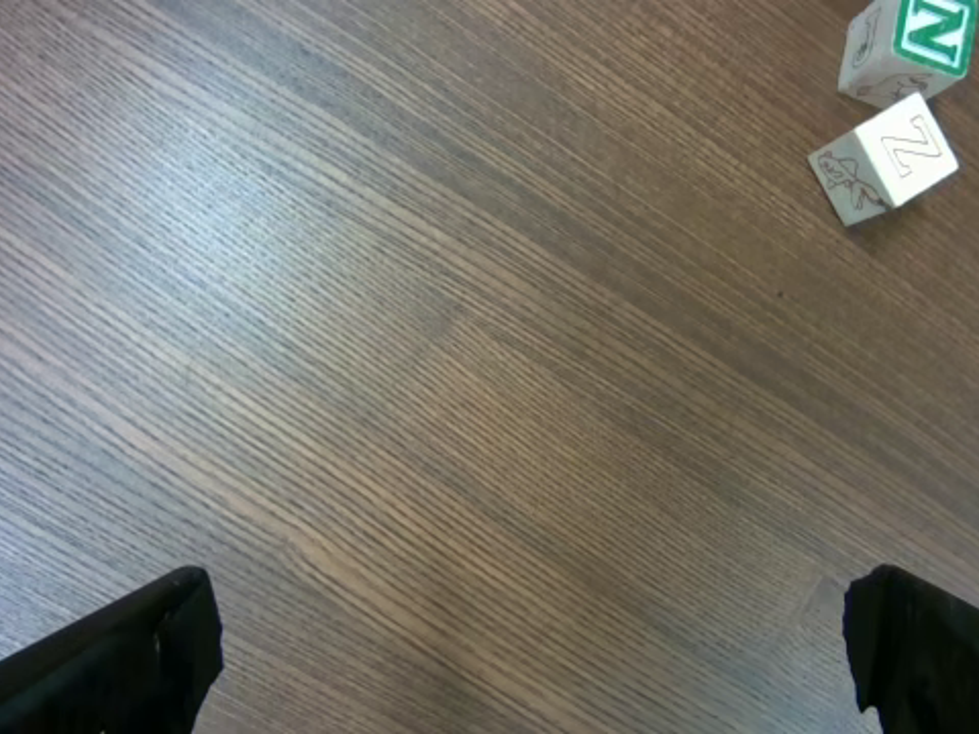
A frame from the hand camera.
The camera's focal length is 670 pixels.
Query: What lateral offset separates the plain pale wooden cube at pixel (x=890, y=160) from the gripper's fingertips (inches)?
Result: Right 4.6 inches.
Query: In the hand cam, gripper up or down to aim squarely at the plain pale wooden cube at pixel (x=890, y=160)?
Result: Up.
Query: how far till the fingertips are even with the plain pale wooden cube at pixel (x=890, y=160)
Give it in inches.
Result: 6.4 inches.
